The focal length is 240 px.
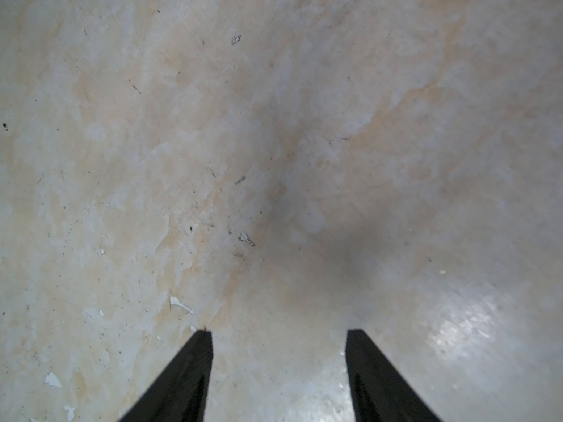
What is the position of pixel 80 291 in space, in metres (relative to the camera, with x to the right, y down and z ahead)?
(-0.161, 0.060, 0.186)

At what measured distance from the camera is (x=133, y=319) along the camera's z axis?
0.170 metres

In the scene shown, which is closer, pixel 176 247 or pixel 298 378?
pixel 298 378

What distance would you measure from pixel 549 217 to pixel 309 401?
13.9 centimetres

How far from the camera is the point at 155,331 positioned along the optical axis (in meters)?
0.165

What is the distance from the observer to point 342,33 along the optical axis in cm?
13.6

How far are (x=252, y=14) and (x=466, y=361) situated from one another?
210mm

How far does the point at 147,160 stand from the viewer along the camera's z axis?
171 millimetres

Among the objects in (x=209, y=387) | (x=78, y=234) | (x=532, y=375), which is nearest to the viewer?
(x=532, y=375)

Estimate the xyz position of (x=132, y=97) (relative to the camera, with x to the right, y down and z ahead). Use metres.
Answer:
(-0.114, -0.080, 0.177)

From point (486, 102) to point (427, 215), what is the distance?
0.180 ft

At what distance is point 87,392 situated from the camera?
0.181 meters

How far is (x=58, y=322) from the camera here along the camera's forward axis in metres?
0.192

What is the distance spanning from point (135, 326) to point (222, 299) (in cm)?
7.4

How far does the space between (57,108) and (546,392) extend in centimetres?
35.7

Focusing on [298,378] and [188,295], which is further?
[188,295]

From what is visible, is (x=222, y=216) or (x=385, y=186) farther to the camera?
(x=222, y=216)

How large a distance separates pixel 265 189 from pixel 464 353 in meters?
0.122

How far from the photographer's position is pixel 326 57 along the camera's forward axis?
0.454 ft

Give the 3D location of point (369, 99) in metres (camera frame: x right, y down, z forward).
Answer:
(0.046, -0.055, 0.132)

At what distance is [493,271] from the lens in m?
0.116

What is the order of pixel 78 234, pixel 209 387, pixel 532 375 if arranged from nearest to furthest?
pixel 532 375, pixel 209 387, pixel 78 234

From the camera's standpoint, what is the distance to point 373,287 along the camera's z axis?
129 mm
